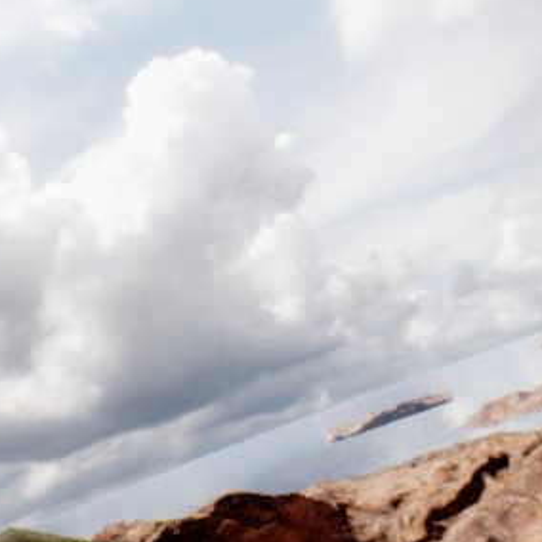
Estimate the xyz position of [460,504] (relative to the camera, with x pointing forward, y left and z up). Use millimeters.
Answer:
(60802, -16232, -20890)

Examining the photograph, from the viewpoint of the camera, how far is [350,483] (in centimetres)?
7803

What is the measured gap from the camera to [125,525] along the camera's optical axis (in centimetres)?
5585

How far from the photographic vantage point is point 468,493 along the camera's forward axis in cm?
6229

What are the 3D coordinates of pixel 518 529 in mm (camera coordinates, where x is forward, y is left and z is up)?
(43006, -14853, -16068)

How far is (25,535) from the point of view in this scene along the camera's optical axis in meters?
36.4

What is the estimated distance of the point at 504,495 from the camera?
159 feet

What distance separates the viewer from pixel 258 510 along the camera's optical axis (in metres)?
50.5

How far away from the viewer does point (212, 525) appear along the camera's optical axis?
47.3 metres

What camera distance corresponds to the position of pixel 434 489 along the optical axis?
6432 cm

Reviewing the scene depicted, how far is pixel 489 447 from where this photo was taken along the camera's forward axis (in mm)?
71058

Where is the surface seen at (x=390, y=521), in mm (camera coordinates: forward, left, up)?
(59936, -9888, -22474)
